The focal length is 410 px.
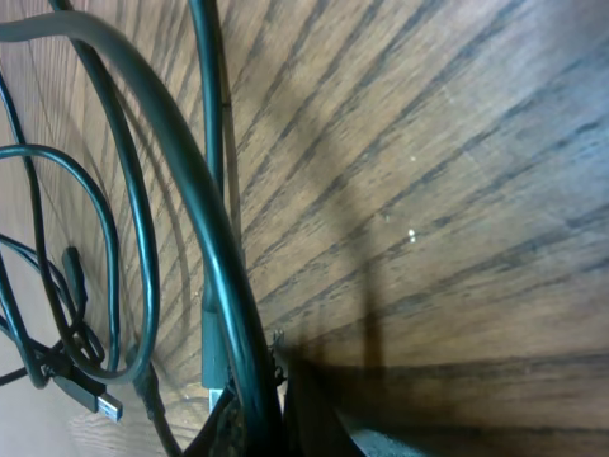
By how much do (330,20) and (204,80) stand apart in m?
0.03

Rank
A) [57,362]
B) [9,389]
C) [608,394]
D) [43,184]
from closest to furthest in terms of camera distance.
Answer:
[608,394]
[57,362]
[43,184]
[9,389]

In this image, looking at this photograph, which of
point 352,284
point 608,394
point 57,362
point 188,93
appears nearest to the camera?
point 608,394

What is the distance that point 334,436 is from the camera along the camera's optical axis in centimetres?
6.1

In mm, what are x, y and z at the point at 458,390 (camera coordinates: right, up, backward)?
(25, -26, -68)

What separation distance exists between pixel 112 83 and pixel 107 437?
0.38m

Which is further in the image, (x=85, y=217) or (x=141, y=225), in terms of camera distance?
(x=85, y=217)

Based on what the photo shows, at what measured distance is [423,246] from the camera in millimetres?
65

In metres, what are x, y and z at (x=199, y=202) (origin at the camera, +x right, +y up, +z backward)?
(-0.016, 0.004, -0.061)

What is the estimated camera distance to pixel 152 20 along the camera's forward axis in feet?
0.33

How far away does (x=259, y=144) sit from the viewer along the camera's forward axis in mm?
86

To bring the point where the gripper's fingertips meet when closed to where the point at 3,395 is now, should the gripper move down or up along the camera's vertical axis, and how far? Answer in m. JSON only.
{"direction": "down", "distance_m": 0.245}

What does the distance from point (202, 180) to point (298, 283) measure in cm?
3.8

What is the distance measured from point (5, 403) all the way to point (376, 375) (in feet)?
2.67

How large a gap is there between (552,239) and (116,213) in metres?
0.16

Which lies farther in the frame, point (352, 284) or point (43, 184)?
point (43, 184)

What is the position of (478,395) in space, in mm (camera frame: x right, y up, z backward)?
(27, -26, -66)

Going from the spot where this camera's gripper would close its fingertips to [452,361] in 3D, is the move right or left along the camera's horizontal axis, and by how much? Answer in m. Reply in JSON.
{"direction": "right", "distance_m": 0.028}

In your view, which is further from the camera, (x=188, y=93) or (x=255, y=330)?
(x=188, y=93)

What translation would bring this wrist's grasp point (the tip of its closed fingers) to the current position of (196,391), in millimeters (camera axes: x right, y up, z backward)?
(-38, -29, -64)

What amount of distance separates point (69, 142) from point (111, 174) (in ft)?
0.17

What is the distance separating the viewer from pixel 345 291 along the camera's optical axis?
80 millimetres

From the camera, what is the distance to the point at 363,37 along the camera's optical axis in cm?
6.1

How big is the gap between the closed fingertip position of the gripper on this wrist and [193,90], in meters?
0.07

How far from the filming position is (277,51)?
0.07m

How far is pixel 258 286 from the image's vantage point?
0.10 meters

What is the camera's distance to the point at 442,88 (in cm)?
5.5
